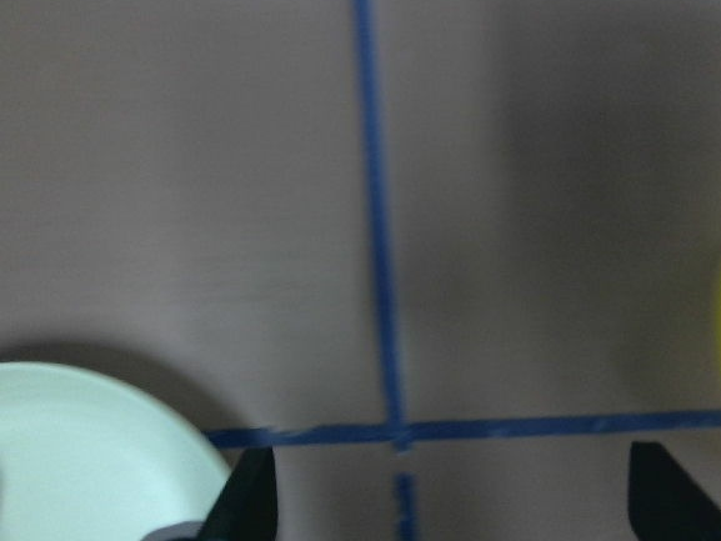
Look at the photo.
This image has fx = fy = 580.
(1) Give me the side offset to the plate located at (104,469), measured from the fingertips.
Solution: Left: 15.5 centimeters
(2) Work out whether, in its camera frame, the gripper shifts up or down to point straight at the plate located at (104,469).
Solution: Down
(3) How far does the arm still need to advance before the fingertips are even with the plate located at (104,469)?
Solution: 10.7 centimeters
